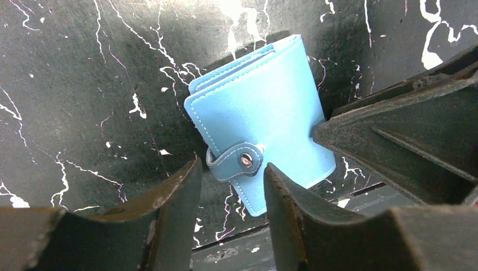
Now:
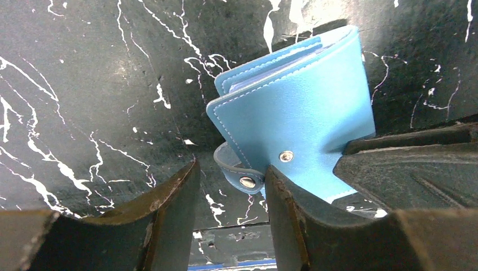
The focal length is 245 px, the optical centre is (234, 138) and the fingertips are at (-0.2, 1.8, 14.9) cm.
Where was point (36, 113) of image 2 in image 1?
out of view
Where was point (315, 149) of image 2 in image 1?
[282, 139]
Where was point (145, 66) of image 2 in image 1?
[121, 77]
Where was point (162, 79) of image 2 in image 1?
[138, 89]
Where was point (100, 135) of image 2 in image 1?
[68, 155]
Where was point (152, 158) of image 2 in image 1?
[126, 175]
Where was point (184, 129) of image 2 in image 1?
[159, 138]
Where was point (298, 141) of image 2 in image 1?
[267, 133]
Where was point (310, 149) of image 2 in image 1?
[278, 140]
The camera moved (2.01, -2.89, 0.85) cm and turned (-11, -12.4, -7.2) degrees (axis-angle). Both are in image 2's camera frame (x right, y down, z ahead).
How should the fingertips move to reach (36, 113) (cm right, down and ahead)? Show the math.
Same point in image 1: out of view, so can't triangulate
Depth by eye ≈ 14.8 cm
Right of the camera ≈ -12.2 cm
Down from the camera ≈ -1.5 cm
From the fingertips = (right, down, depth) - fingertips = (-12.2, -1.5, 14.8) - (-0.2, 1.8, 14.9) = (-12.0, -3.3, -0.1) cm
Between the fingers? no
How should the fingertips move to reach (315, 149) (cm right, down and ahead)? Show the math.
Same point in image 1: (282, 139)
Lens distortion: small
Without the rotation = (282, 139) rotated by (11, 12.4, 7.2) degrees = (344, 100)
Shift in y = 100 - 149 = -49 px
Pixels from centre = 100 - 138 = -38 px
Depth = (focal length × move down - pixels from centre × move ahead) / shift = (245 × (-2.89) - (-38) × 0.85) / (-49) = (-708.05 - (-32.3)) / (-49) = -675.75 / (-49) = 13.8 cm
Right of the camera = (x - centre x) × depth / focal length = (315 - 234) × 13.8 / 245 = 4.6 cm
Down from the camera = (y - centre y) × depth / focal length = (149 - 138) × 13.8 / 245 = 0.6 cm
From the fingertips = (right, down, depth) - fingertips = (4.6, 0.6, 13.8) - (-0.2, 1.8, 14.9) = (4.8, -1.2, -1.1) cm
Between the fingers? maybe
